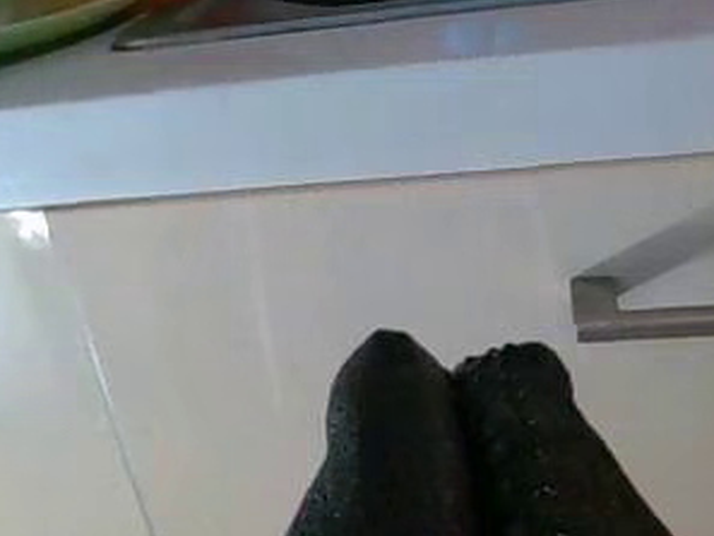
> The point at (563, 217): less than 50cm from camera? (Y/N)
Y
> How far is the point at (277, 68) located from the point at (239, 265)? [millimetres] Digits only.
76
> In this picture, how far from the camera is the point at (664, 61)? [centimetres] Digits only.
28.0
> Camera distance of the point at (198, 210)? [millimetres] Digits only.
343
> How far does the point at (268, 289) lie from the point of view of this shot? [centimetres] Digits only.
35.7
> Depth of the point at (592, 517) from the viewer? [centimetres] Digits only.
6.8
